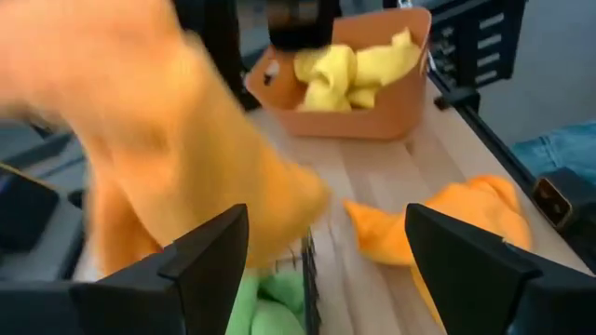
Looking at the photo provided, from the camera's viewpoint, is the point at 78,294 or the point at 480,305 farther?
the point at 480,305

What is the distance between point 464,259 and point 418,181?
1.203 feet

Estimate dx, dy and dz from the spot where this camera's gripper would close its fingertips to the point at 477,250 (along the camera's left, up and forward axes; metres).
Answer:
(-0.031, 0.000, -0.040)

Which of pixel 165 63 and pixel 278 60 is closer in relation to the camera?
pixel 165 63

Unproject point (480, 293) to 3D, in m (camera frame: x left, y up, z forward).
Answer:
(-0.042, -0.029, 0.070)

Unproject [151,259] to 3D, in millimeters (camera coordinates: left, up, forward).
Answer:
(33, -20, 67)

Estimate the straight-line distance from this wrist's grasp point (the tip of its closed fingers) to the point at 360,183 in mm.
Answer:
355

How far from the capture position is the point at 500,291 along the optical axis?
0.208 ft

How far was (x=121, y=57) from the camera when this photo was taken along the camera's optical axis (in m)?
0.114

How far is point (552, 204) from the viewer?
30.7 centimetres

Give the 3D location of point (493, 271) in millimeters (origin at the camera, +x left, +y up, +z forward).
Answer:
(-42, -22, 65)

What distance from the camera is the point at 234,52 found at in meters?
0.174

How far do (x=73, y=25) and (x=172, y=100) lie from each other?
0.156 ft

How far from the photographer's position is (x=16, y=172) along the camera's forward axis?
8.922 ft

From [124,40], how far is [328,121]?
396 mm

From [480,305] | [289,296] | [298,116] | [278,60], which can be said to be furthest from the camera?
[278,60]

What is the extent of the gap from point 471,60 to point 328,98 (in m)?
0.385

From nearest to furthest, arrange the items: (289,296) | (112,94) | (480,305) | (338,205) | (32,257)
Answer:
(480,305) < (112,94) < (289,296) < (338,205) < (32,257)

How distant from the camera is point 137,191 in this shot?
0.122 meters

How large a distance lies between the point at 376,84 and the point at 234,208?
1.434 feet

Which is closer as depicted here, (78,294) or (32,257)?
(78,294)

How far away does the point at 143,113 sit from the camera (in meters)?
0.113

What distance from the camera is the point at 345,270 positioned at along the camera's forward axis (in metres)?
0.380

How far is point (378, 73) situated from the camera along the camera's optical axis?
0.470 metres

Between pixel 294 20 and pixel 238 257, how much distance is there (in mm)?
134

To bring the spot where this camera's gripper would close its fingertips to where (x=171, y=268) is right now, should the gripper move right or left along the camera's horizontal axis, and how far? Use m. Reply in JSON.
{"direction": "left", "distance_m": 0.037}

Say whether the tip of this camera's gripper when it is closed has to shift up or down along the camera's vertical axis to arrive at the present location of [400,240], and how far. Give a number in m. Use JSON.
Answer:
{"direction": "down", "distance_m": 0.053}
